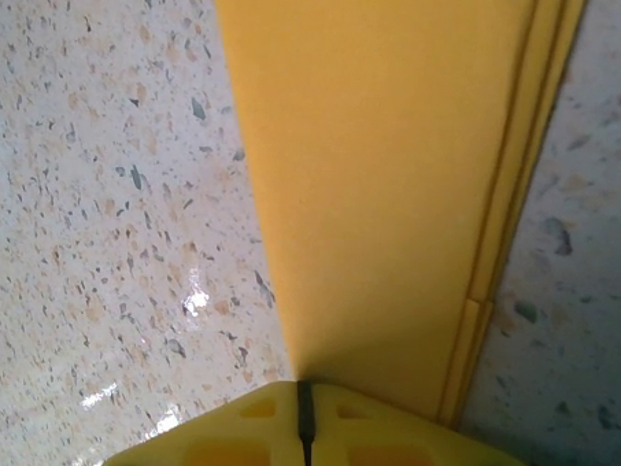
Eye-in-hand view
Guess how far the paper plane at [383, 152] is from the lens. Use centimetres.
7.1 cm
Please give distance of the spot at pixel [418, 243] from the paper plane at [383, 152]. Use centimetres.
1.3 cm
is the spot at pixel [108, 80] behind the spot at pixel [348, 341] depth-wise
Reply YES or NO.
YES
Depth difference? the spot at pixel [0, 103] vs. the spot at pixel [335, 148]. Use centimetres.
7.4 cm
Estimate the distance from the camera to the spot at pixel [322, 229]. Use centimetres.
8.0 cm
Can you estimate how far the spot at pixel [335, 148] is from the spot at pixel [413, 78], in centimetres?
1.5 cm
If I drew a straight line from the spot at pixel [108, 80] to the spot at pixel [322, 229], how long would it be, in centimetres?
6.3 cm
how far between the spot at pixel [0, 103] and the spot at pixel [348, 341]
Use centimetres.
12.7 cm
